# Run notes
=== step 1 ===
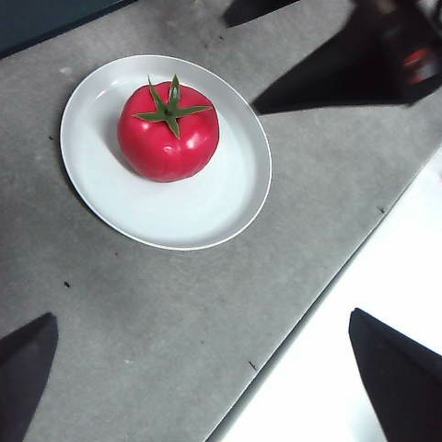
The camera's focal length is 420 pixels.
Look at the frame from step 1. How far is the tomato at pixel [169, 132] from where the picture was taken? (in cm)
30.7 centimeters
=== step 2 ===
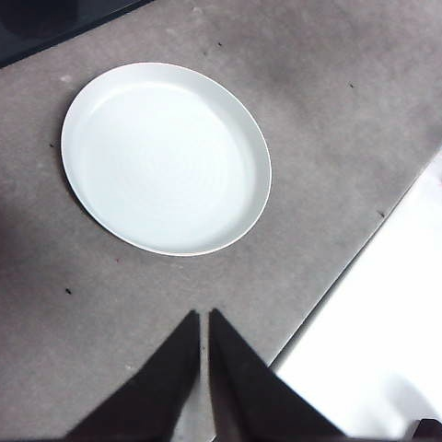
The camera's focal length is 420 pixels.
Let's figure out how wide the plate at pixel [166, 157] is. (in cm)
18.6 centimeters
